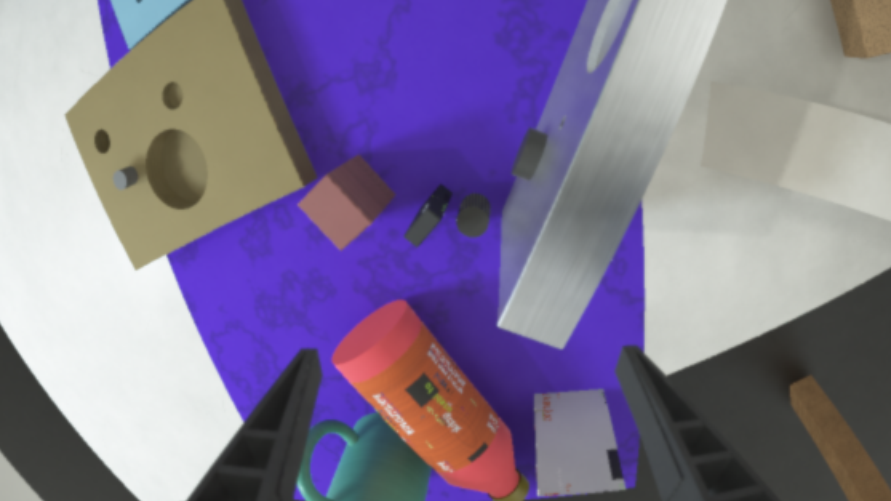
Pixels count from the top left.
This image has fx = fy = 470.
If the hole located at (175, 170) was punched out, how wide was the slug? about 5 cm
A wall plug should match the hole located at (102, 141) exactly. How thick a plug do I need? about 2 cm
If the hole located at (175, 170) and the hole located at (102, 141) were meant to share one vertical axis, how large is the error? about 7 cm
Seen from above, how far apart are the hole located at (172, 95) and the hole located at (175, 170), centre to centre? about 5 cm
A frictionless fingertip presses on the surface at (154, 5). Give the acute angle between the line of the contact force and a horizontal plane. about 90 deg
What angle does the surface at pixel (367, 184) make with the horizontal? about 90 deg
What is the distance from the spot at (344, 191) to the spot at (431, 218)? about 4 cm
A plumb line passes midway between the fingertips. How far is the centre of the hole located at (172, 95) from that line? about 20 cm
